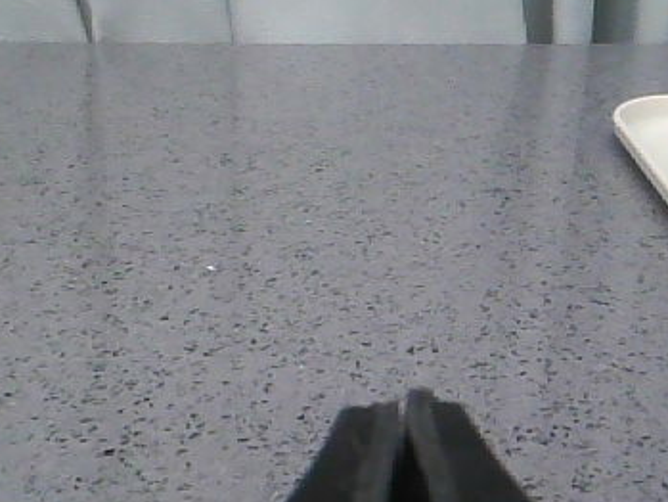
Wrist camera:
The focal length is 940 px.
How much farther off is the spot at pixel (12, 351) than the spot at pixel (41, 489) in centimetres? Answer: By about 5.4cm.
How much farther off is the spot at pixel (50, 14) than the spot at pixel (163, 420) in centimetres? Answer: By about 34.0cm.
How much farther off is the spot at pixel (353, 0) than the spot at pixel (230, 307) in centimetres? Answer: By about 28.2cm.
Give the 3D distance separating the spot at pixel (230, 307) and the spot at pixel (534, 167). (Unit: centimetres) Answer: 16.3cm
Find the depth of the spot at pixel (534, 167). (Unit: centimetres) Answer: Around 39.4cm.
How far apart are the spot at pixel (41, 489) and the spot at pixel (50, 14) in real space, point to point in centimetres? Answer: My estimate is 42.5cm.
